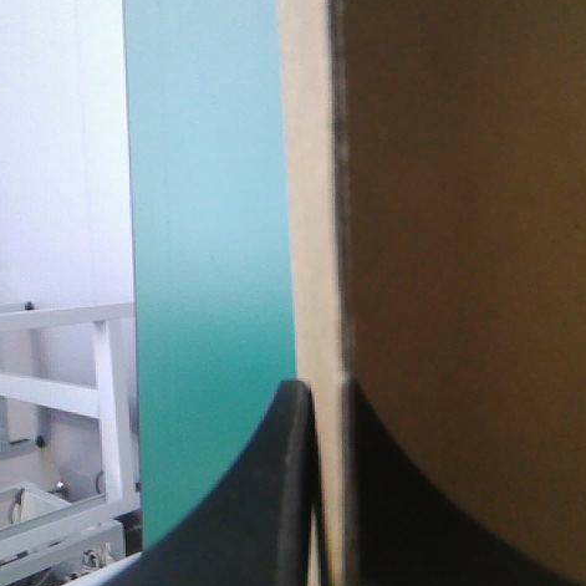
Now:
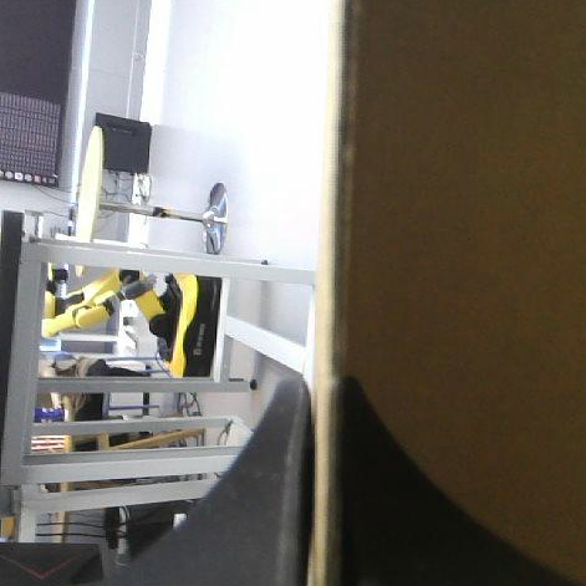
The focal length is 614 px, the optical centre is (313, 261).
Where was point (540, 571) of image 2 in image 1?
on the gripper
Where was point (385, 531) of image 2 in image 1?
on the gripper
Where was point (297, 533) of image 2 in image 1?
on the gripper
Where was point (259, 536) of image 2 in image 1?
on the gripper
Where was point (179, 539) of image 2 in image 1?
on the gripper
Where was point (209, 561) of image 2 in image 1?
on the gripper
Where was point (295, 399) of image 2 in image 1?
on the gripper
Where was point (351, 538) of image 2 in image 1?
on the gripper
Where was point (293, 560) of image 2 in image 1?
on the gripper
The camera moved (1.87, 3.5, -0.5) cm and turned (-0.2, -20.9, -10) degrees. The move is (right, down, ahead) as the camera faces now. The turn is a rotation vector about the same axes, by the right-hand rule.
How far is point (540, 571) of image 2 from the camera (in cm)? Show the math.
Same point in image 1: it moves with the camera, so can't triangulate
Depth ≈ 6.0 cm
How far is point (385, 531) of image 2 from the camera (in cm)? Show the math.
Same point in image 1: it moves with the camera, so can't triangulate
Depth ≈ 6.8 cm
